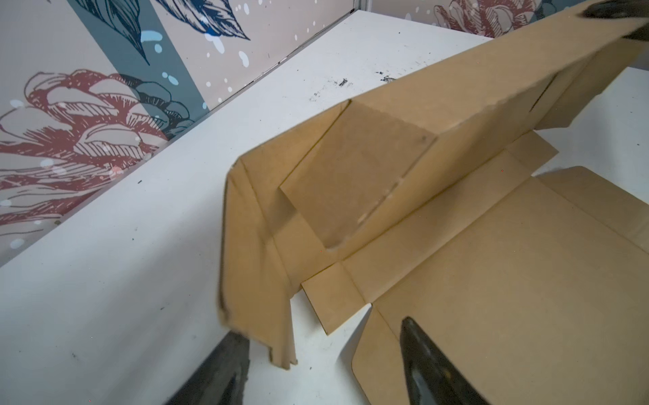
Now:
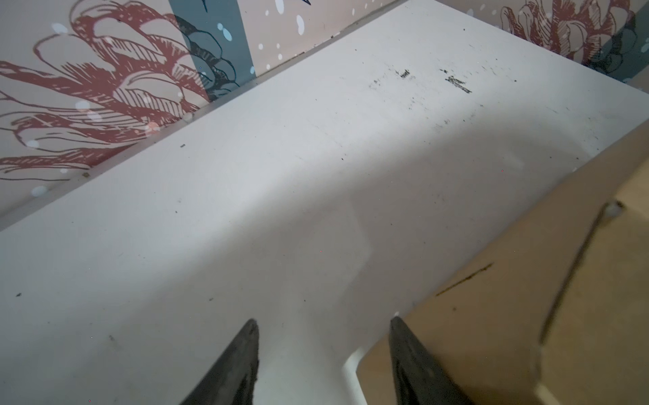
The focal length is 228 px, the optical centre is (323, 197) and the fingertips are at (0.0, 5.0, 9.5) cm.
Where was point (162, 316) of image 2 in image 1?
[120, 327]
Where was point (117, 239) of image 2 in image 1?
[82, 270]
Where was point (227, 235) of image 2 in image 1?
[178, 251]
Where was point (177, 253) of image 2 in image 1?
[133, 273]
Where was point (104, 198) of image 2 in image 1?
[72, 239]
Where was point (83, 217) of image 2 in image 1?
[52, 257]
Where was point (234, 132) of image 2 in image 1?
[186, 161]
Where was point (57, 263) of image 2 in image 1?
[30, 299]
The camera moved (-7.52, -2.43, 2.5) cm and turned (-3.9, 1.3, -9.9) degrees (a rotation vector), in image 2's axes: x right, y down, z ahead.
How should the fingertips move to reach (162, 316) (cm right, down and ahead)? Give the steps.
In image 1: (120, 327)
Lens distortion: small
With the camera's turn undone = (120, 327) rotated by (3.9, -1.3, 9.9) degrees = (99, 273)
Shift in x = 99 - 162 = -63 px
Pixels from centre = 99 - 323 = -224 px
Depth = (focal length * move right - pixels from centre * move ahead) / shift = (228 * (-7.52) - (-224) * 2.5) / (-63) = (-1714.56 - (-560)) / (-63) = -1154.56 / (-63) = 18.3 cm
Right of the camera: about -12.9 cm
Down from the camera: about 8.9 cm
From the fingertips = (right, down, depth) - fingertips = (-12.9, 8.9, 18.3) - (0.0, 5.0, 9.5) = (-12.9, 3.9, 8.8) cm
Is that point where the fingertips would close? no
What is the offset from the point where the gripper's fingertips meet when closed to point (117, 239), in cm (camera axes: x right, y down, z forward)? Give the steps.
In image 1: (82, 270)
Lens distortion: small
With the camera's turn undone = (82, 270) rotated by (3.9, -1.3, 9.9) degrees = (66, 212)
Shift in x = 66 - 117 = -51 px
Pixels from centre = 66 - 323 = -257 px
Depth = (focal length * move right - pixels from centre * move ahead) / shift = (228 * (-7.52) - (-257) * 2.5) / (-51) = (-1714.56 - (-642.5)) / (-51) = -1072.06 / (-51) = 21.0 cm
Right of the camera: about -19.0 cm
Down from the camera: about 3.6 cm
From the fingertips = (right, down, depth) - fingertips = (-19.0, 3.6, 21.0) - (0.0, 5.0, 9.5) = (-19.0, -1.4, 11.5) cm
Is that point where the fingertips would close? no
